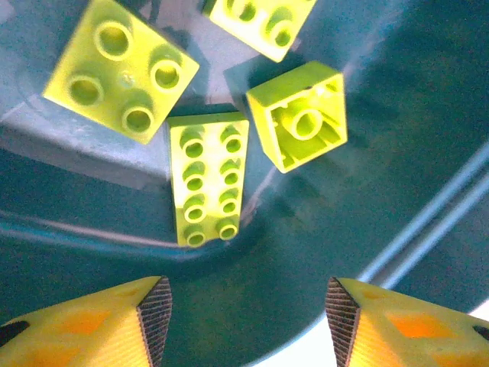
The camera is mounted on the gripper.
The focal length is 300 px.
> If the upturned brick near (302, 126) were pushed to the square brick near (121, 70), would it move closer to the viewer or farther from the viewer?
Closer.
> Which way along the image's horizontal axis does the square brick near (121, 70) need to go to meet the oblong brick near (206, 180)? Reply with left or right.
Right.
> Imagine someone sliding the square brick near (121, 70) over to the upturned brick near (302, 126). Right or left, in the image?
Right.
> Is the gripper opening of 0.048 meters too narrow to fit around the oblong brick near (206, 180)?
No.
